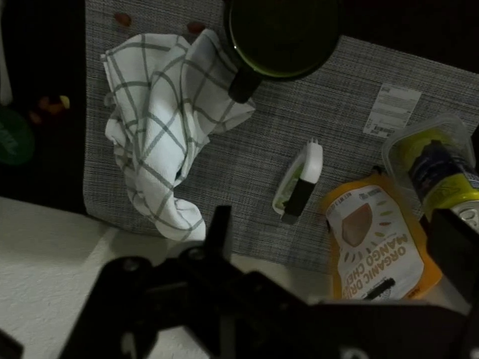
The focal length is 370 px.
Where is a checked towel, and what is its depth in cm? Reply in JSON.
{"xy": [170, 76], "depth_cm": 34.6}
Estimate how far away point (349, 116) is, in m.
0.424
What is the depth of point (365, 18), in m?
0.366
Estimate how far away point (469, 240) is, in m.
0.129
